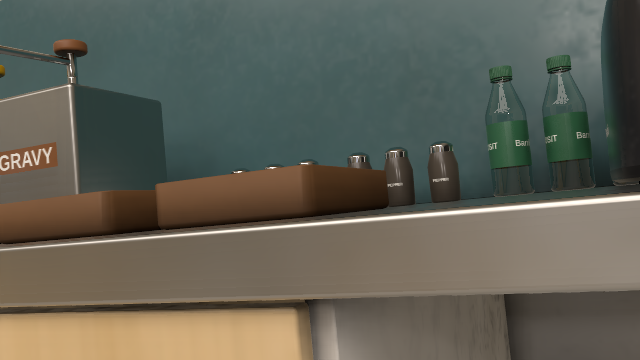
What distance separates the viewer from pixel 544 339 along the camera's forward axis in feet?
2.983

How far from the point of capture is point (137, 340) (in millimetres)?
346

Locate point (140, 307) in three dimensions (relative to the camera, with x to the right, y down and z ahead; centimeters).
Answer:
(-11.1, 7.9, 35.8)

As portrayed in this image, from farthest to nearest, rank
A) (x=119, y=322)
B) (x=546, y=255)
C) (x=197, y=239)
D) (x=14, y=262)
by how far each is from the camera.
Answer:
(x=14, y=262)
(x=119, y=322)
(x=197, y=239)
(x=546, y=255)

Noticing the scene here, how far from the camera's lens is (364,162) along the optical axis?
2.726 ft

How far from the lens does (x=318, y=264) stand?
0.943ft

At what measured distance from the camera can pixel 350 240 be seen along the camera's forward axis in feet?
0.921

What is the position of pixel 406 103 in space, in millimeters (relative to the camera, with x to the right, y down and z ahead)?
(152, -134, 1015)

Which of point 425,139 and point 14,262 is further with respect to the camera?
point 425,139

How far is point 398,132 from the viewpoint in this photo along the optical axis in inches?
40.15

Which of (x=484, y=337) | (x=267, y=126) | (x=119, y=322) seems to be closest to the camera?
(x=119, y=322)

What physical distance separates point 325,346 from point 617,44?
375 millimetres

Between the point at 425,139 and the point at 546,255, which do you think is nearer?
the point at 546,255

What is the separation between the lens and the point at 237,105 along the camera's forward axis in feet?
3.793

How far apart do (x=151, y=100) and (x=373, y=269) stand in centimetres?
78.6

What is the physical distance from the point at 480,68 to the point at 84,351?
78.6cm

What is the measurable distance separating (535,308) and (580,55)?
40.2 cm

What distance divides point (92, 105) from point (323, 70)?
0.421 m

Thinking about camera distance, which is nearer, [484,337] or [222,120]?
[484,337]

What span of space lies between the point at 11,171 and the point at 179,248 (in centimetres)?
66.7

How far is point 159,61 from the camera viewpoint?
123.7 cm

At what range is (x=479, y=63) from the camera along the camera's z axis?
0.964 metres

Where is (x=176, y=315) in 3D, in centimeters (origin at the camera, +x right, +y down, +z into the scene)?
(-8.3, 7.8, 33.5)
